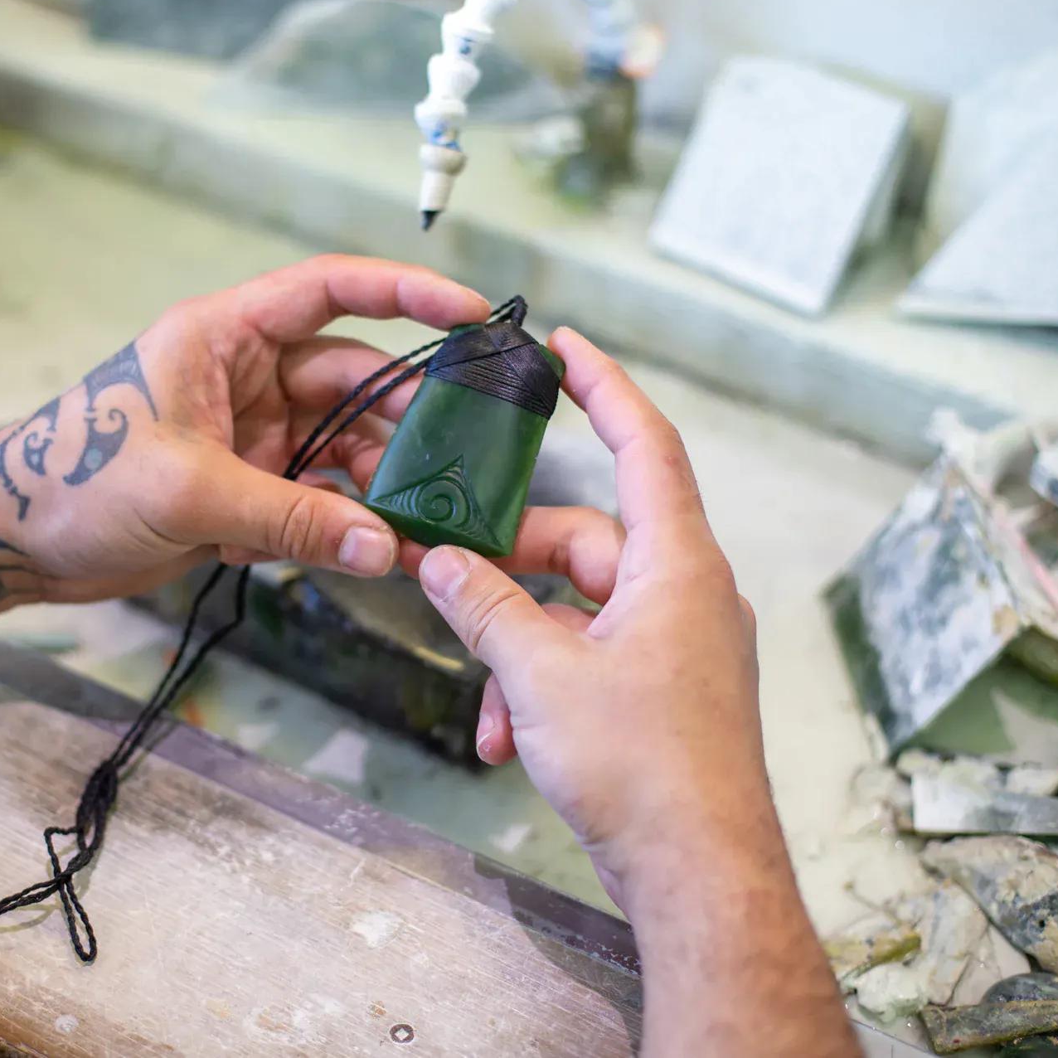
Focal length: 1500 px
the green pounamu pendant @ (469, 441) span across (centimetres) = 4.4
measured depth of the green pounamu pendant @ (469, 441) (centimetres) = 47.7
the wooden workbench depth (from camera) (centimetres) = 48.7
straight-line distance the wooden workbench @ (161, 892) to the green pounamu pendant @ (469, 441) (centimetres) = 17.7
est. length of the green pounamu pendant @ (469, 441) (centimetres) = 7.9
